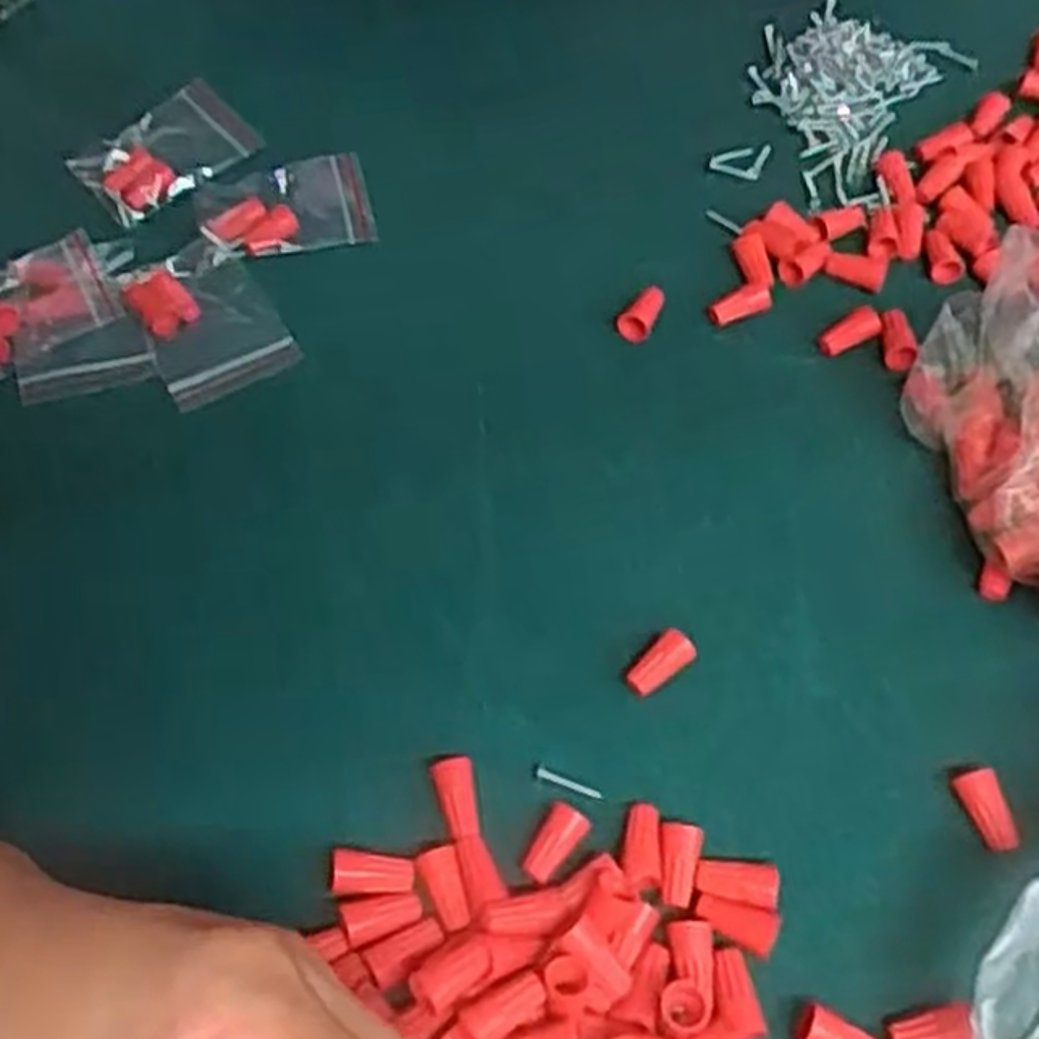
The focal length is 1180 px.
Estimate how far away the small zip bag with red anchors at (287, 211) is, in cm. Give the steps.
Edges: (198, 222), (368, 194)
Actual span ~ 7.0 cm
Apparent span = sqrt((368 - 198)**2 + (222 - 194)**2) = 172 px
Distance = focal length * actual span / apparent span = 1180 * 7.0 / 172 = 48.0 cm
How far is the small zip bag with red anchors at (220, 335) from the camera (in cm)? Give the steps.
Edges: (177, 253), (245, 387)
Actual span ~ 5.8 cm
Apparent span = sqrt((245 - 177)**2 + (387 - 253)**2) = 150 px
Distance = focal length * actual span / apparent span = 1180 * 5.8 / 150 = 45.6 cm
